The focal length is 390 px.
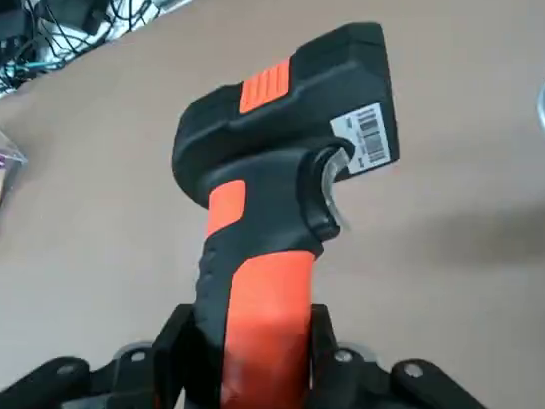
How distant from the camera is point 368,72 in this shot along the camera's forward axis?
12.5cm

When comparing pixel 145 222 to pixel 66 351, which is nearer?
pixel 145 222

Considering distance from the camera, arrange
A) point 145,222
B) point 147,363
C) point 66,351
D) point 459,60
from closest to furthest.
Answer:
1. point 147,363
2. point 459,60
3. point 145,222
4. point 66,351

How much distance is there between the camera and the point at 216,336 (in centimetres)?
12.5

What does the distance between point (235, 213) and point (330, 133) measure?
4.6 cm

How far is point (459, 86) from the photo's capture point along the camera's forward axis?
1.441 feet

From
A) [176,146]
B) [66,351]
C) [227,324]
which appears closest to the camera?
[227,324]

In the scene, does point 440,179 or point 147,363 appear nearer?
point 147,363

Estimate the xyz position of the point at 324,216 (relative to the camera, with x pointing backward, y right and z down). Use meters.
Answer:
(-0.132, 0.018, 0.004)

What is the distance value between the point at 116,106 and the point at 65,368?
27.28 inches

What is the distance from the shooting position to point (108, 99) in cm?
72.6

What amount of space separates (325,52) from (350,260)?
0.368 m

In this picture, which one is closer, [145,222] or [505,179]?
[505,179]

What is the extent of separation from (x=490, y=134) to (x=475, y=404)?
1.315 ft

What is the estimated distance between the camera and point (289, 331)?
0.403 feet

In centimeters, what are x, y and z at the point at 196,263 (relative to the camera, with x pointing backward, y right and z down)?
(-58.0, -11.3, 8.8)

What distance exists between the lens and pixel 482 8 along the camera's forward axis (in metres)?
0.438

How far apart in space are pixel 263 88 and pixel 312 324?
0.086 m

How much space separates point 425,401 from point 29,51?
1.176 meters

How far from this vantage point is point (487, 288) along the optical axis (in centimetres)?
40.1

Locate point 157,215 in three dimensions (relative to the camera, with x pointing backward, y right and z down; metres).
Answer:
(-0.629, -0.186, 0.018)

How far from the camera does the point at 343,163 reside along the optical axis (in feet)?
0.488

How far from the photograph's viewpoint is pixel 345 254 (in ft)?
1.566
